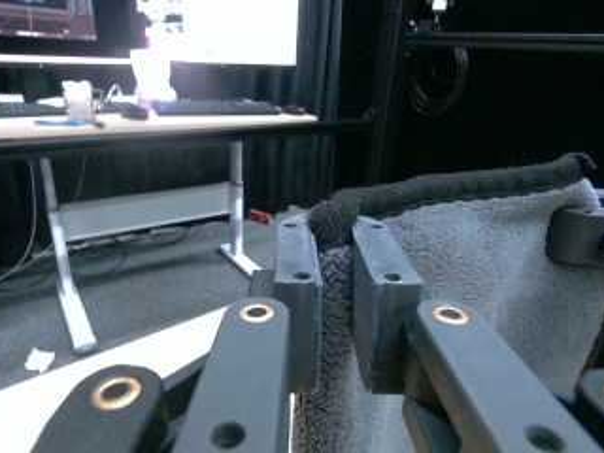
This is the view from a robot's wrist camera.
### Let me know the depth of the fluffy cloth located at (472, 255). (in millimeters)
~152 mm

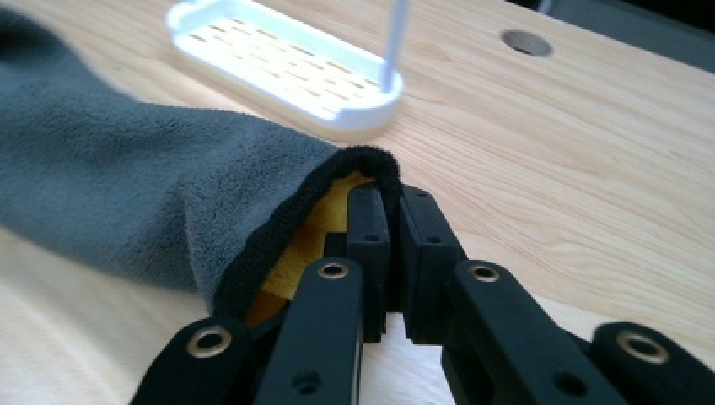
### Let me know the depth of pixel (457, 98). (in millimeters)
~265 mm

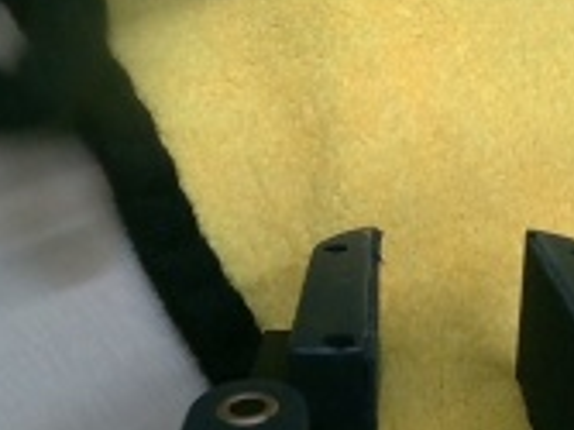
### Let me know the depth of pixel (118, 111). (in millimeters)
~115 mm

